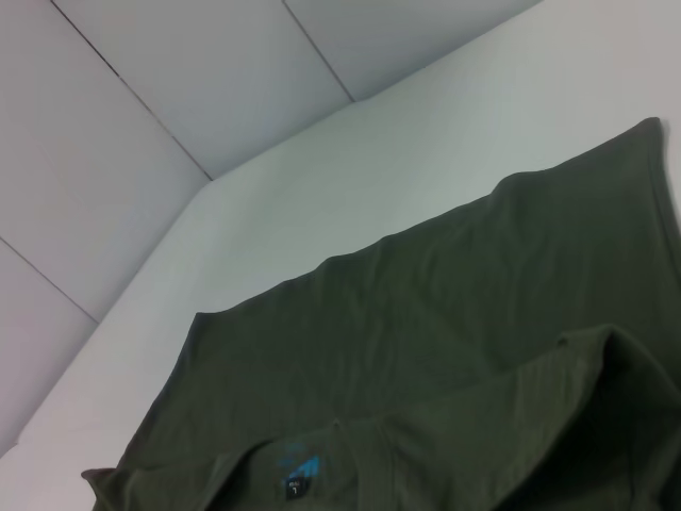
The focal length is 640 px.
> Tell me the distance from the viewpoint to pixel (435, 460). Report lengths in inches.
15.1 inches.
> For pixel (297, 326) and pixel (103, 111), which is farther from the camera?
Pixel (103, 111), I'd say.
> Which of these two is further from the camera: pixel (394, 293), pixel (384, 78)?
Pixel (384, 78) is further.
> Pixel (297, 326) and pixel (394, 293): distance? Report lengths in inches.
I'd say 4.5 inches.
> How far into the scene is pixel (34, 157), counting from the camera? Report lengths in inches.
39.7 inches from the camera.
